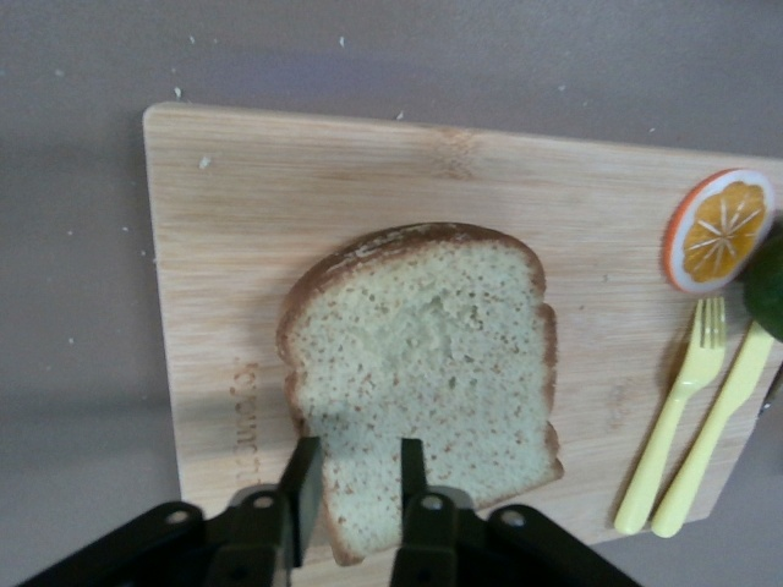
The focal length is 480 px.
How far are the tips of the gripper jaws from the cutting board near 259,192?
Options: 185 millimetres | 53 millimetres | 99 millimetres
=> 99 millimetres
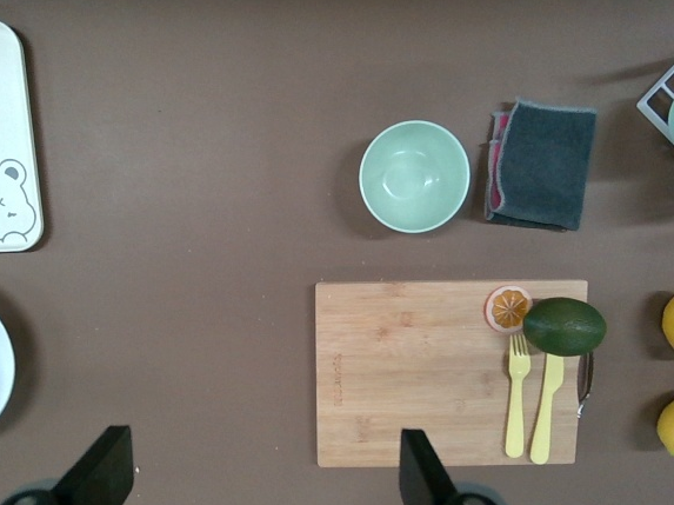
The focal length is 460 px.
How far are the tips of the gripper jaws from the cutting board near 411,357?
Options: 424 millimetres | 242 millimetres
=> 424 millimetres
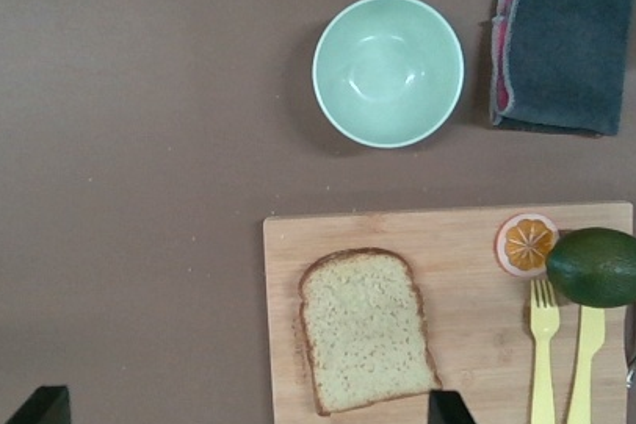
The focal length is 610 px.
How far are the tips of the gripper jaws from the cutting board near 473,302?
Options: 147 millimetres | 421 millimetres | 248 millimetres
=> 421 millimetres
